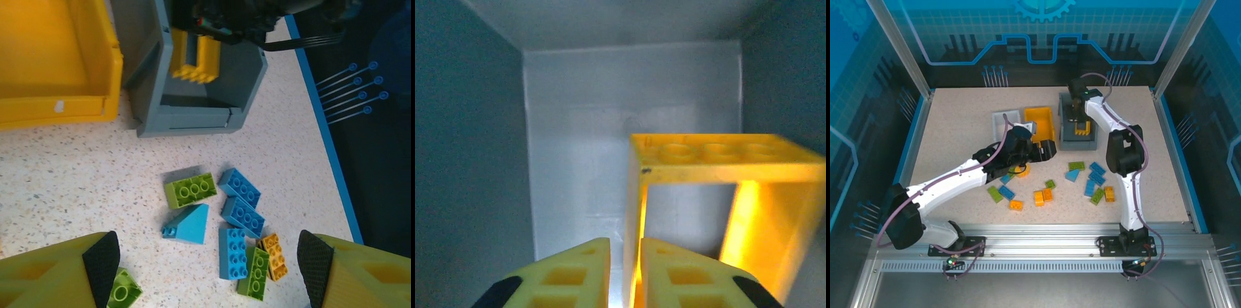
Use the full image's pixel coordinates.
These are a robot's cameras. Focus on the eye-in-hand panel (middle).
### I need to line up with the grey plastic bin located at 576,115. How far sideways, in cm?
left by 2.9 centimeters

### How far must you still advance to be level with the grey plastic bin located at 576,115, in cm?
7.8 centimeters

